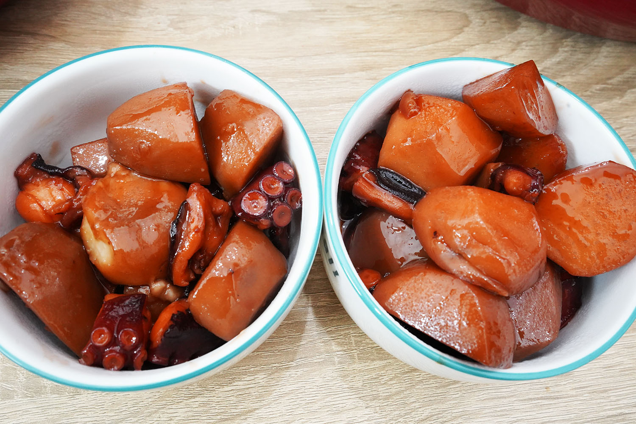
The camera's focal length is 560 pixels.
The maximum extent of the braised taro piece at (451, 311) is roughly 0.050 metres.
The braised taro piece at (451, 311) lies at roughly 0.192 metres from the camera.
